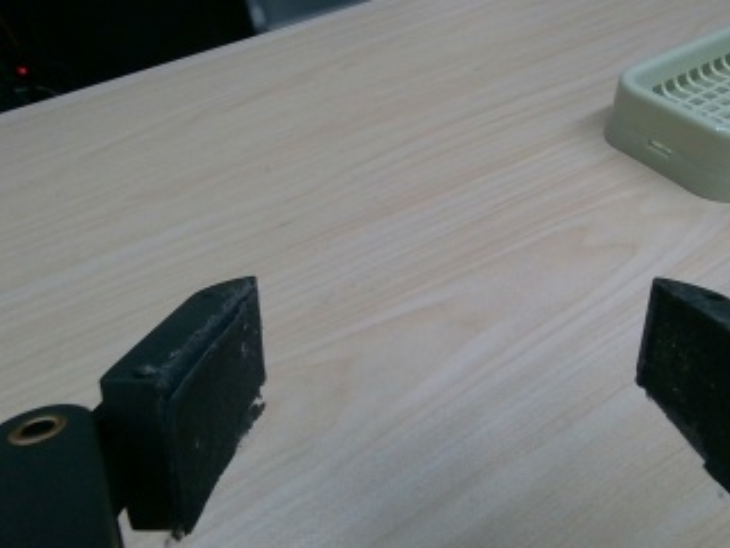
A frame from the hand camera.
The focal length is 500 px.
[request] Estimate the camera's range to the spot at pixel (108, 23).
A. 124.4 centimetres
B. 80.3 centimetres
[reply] A
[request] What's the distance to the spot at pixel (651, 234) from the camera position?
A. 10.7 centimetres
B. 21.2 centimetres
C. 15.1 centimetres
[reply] B
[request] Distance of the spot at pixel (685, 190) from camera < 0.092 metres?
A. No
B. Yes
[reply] A
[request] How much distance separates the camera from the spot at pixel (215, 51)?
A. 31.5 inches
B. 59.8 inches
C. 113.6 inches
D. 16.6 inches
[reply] D
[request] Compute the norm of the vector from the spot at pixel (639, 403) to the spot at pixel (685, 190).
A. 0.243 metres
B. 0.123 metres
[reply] B
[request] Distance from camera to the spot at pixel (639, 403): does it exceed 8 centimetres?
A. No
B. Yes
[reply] B
